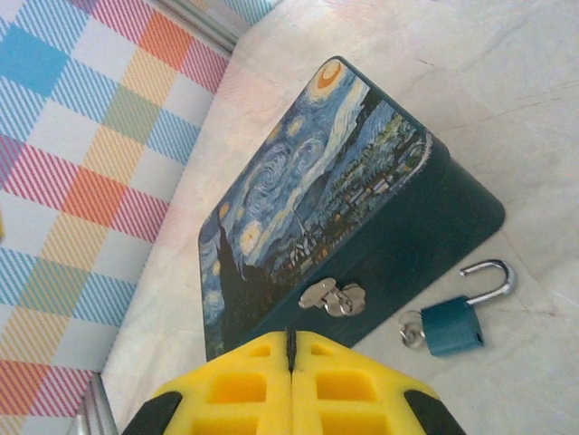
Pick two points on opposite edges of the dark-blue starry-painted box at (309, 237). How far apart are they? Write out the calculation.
Real size ~ 14.3 cm
Edges: (239, 176), (395, 311)
Size in pixels = sqrt((395 - 239)**2 + (311 - 176)**2) = 206 px
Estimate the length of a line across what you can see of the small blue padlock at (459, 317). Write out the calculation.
Real size ~ 5.2 cm
Edges: (426, 343), (514, 275)
Size in pixels = sqrt((514 - 426)**2 + (343 - 275)**2) = 111 px
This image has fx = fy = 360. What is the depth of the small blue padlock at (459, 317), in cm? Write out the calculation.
Distance = focal length * real size / size in pixels = 360 * 5.2 / 111 = 16.9 cm
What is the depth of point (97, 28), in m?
0.65
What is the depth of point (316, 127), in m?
0.21
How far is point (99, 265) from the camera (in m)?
0.66
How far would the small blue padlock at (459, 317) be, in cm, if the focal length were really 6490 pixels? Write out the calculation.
Distance = focal length * real size / size in pixels = 6490 * 5.2 / 111 = 304.0 cm
